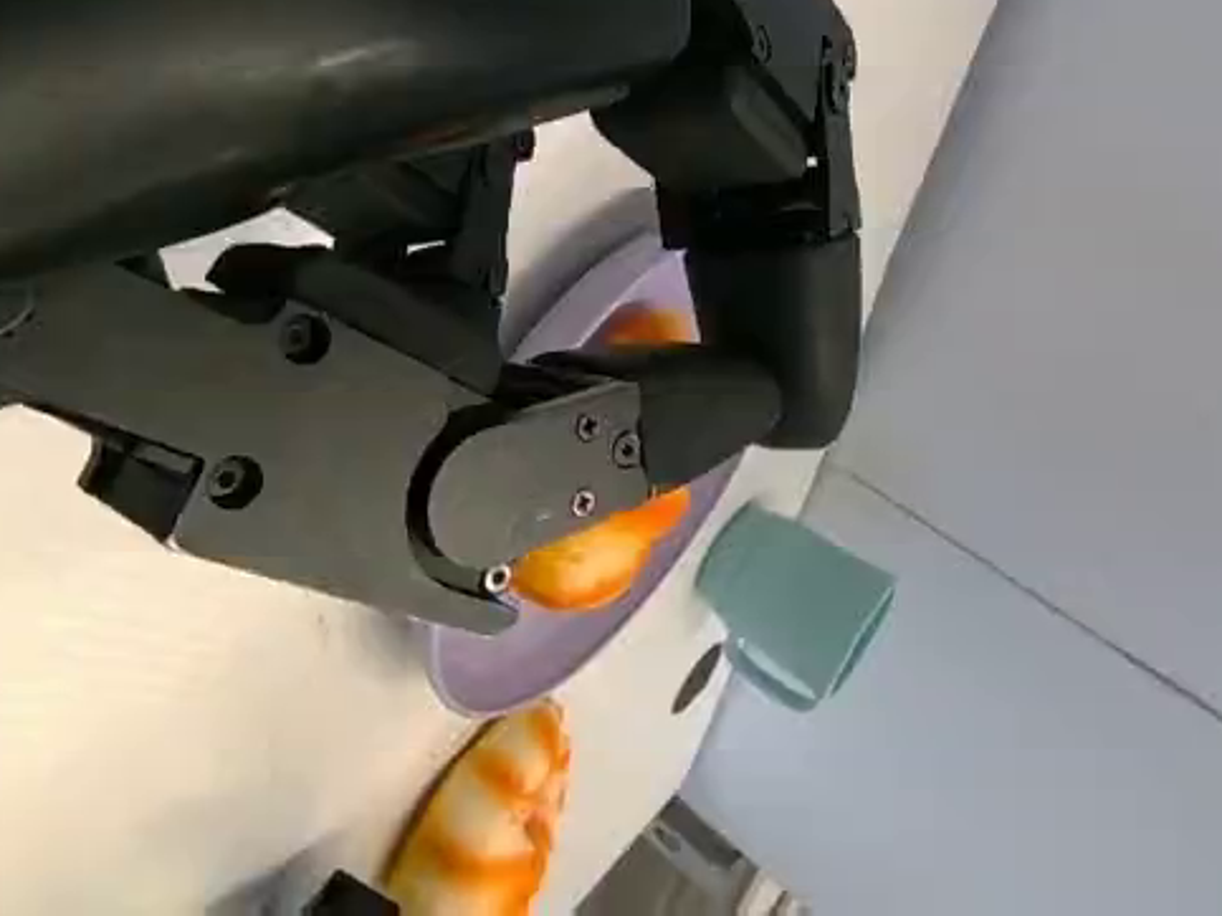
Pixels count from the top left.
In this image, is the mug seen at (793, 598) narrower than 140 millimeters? yes
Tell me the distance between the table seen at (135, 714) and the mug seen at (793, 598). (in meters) about 0.332 meters
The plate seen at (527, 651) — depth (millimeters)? about 368 millimeters
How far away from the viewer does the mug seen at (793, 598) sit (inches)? about 20.2 inches
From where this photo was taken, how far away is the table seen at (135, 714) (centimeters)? about 24.0 centimeters
